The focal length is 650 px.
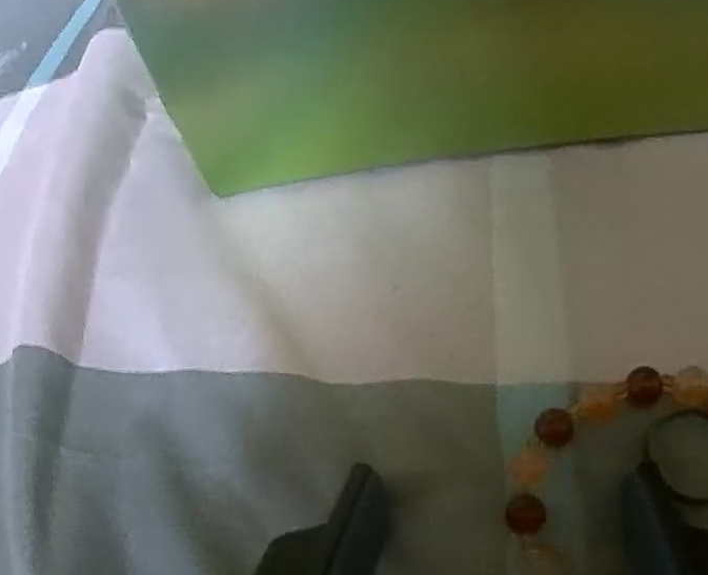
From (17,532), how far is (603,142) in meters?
0.18

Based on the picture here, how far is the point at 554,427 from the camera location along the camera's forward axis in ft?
0.39

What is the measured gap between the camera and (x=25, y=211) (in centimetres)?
19.7

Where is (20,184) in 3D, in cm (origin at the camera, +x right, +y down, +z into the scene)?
(-12.1, -3.7, 20.7)

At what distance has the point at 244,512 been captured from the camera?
0.12m

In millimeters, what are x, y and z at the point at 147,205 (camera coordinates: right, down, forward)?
(-61, -24, 181)

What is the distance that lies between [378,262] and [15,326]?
0.342ft

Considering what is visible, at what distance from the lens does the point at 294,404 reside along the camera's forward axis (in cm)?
13.6

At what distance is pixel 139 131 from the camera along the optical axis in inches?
7.90

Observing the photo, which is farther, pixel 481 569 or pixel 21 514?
pixel 21 514

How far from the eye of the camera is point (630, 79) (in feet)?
0.46

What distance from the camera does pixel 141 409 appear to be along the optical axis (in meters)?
0.14

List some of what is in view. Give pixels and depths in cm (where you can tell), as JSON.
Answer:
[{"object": "amber bead bracelet", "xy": [558, 434]}, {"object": "green box", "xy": [610, 40], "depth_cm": 13.0}, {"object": "dark ring", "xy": [700, 466]}]

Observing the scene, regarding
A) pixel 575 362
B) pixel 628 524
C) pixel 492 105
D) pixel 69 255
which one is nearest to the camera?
pixel 628 524

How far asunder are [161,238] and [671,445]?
13.6 cm

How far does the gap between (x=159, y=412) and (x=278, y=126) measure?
72 mm

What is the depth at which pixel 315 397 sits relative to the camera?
136 millimetres

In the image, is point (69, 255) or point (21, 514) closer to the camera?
point (21, 514)
